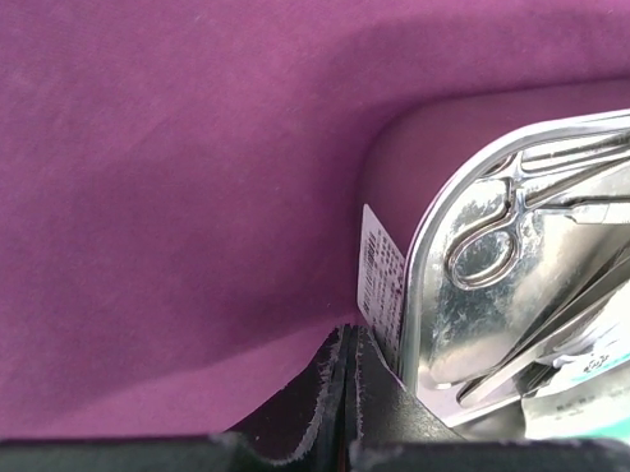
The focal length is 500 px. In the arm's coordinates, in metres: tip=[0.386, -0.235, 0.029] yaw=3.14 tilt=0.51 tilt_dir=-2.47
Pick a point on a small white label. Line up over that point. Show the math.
Small white label: pixel (381, 272)
Where the gripper would land: (341, 309)
Error right in the picture: about 0.002 m
Error up in the picture: about 0.028 m
Picture right, in the arm's axes = (cos(yaw), sin(yaw)) = (cos(3.14), sin(3.14)) = (-1.000, 0.002)
Picture up, in the arm's axes = (-sin(yaw), cos(yaw)) = (-0.002, -1.000)
Move = error right * picture right + error up * picture up = 0.002 * (-1.000, 0.002) + 0.028 * (-0.002, -1.000) = (-0.002, -0.028) m
Target = tip + move = (0.386, -0.235) + (-0.002, -0.028) = (0.384, -0.263) m
Length of the move = sqrt((-0.002)^2 + (-0.028)^2) = 0.028 m
Already lined up (within 0.02 m)? 0.028 >= 0.02, so no
